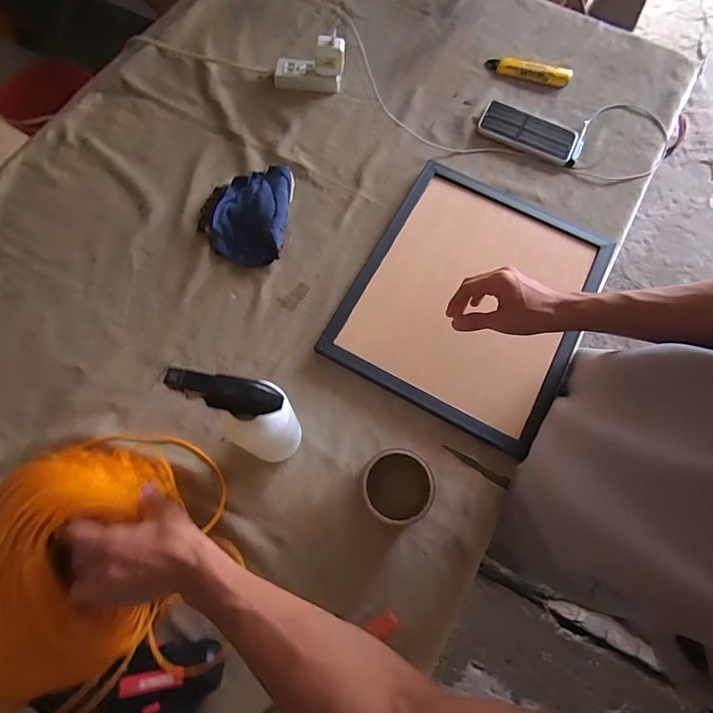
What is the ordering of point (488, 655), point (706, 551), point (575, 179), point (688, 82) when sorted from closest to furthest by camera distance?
point (706, 551) < point (575, 179) < point (688, 82) < point (488, 655)

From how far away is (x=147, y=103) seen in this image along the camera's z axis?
2.312ft

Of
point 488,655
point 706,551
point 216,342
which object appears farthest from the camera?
point 488,655

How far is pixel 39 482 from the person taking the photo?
0.41 metres

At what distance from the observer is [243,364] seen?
1.869 feet

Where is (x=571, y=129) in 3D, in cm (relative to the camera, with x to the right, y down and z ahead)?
(37.2, -39.2, 71.6)

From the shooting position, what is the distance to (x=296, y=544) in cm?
50.4

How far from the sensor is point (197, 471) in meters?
0.52

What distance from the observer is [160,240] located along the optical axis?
623 millimetres

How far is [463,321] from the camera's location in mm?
479

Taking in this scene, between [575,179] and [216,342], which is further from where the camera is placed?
[575,179]

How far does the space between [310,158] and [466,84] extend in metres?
0.32

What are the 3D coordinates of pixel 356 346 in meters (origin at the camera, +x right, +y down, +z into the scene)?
(0.000, -0.013, 0.568)

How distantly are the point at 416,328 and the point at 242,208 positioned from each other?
311 mm

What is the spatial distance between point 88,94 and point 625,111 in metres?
0.93

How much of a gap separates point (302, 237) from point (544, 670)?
52.94 inches

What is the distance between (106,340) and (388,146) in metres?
0.53

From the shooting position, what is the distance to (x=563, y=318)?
432mm

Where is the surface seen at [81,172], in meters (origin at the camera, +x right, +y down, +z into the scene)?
(-0.437, -0.292, 0.658)

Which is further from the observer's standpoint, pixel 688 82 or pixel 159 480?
pixel 688 82

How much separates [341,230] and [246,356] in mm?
244

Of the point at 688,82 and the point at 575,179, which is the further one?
the point at 688,82

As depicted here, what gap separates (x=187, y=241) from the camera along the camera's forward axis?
0.62m
